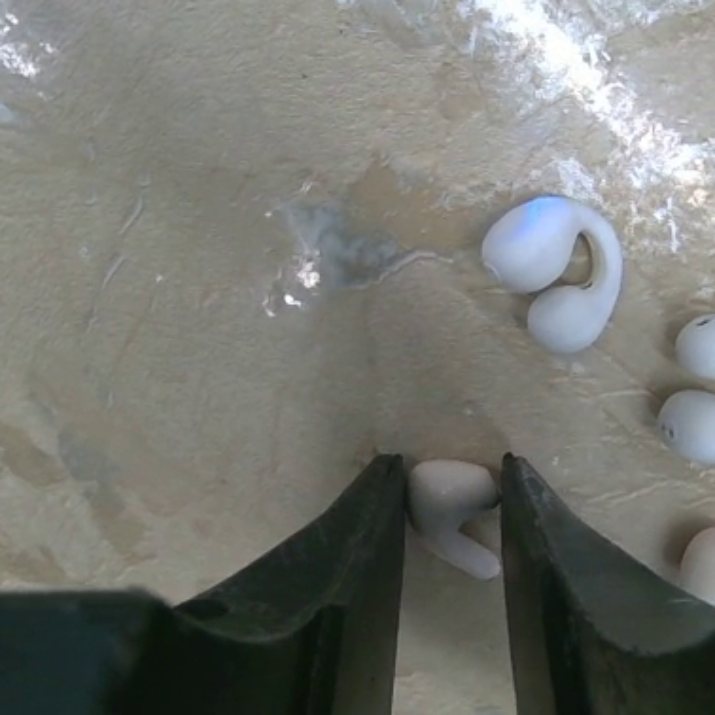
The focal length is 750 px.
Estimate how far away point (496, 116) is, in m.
0.128
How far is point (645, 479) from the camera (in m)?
0.154
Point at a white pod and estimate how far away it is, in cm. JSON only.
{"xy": [451, 492], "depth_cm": 15.0}
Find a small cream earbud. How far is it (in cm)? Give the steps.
Position in the image: (530, 243)
Edge pixels: (521, 205), (602, 326)
Apparent span = √((602 - 521)² + (326 - 205)²) = 146 px
True span ≈ 2.6 cm
Depth = focal length × true span / apparent span = 750 × 2.6 / 146 = 13.4 cm
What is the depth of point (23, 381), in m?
0.141
